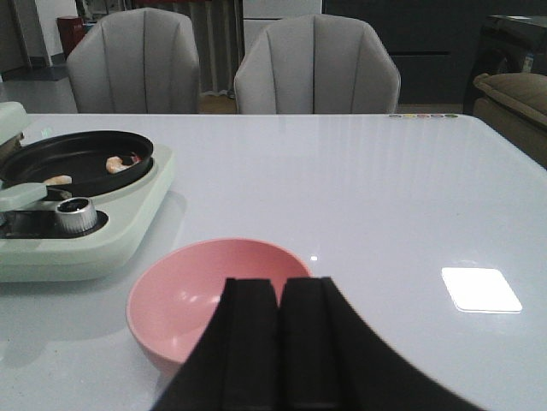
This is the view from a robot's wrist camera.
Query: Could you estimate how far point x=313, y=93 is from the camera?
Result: 130.8 cm
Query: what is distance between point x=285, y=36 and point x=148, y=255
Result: 99.2 cm
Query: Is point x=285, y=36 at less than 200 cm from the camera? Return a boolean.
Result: True
